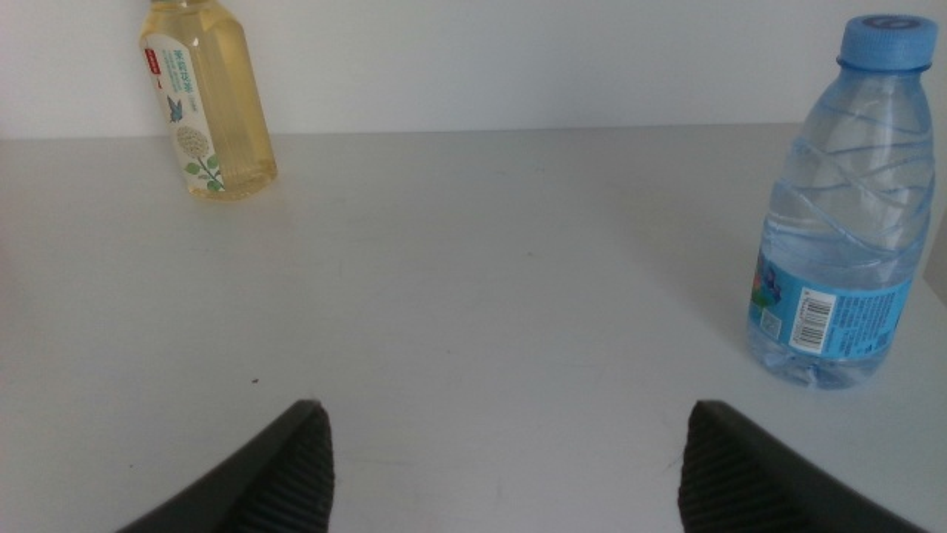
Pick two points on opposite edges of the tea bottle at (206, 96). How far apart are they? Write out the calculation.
Actual size ≈ 7.1 cm
Edges: (163, 111), (255, 80)
Size in pixels = sqrt((255 - 163)^2 + (111 - 80)^2) = 97 px
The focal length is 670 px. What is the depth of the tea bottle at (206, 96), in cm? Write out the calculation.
Distance from the camera = focal length * actual size / size in pixels = 670 * 7.1 / 97 = 49.0 cm
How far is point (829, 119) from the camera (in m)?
0.275
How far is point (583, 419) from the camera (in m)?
0.321
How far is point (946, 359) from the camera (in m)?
0.343
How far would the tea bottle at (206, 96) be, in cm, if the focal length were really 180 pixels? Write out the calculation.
Distance from the camera = focal length * actual size / size in pixels = 180 * 7.1 / 97 = 13.2 cm
